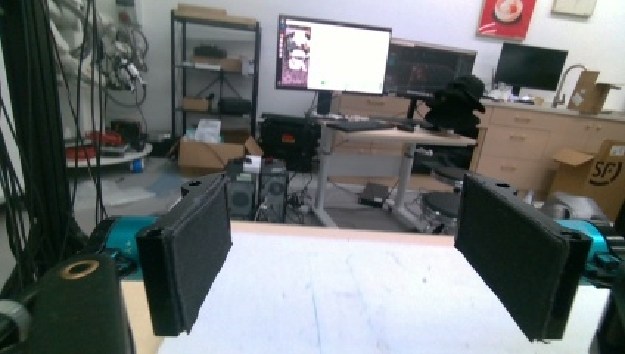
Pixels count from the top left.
A string stretched from the spot at (409, 292) to the spot at (134, 145) would measure 2.78 metres.
A string stretched from the spot at (164, 198) to the spot at (347, 207) would measure 1.25 metres.
From the lens, the spot at (128, 158) is about 2.40 metres away.
Measured from the camera, the farther of the spot at (409, 292) and the spot at (164, 198) is the spot at (164, 198).
Seen from the camera, the spot at (510, 145) lies at a depth of 2.82 metres.
The distance from the camera to the spot at (597, 157) comes out to 2.55 metres.
From the viewpoint of this photo, the spot at (347, 207) is 2.33 metres away.
The spot at (134, 145) appears at a camera distance of 2.63 metres.
